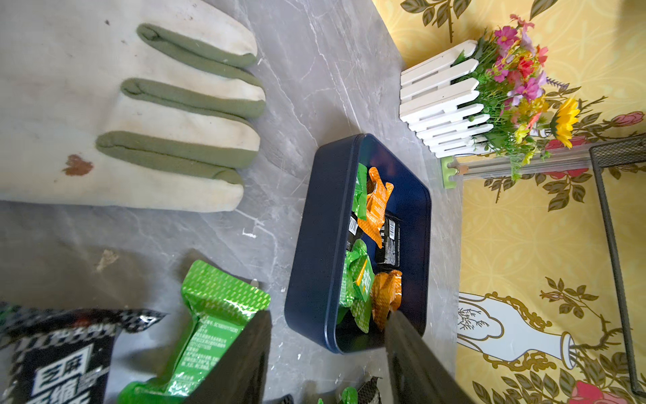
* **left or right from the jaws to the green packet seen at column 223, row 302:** Left.
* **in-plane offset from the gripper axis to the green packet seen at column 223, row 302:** Left 0.075 meters, down 0.053 meters.
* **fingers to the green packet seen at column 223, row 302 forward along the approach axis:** 0.053 meters.
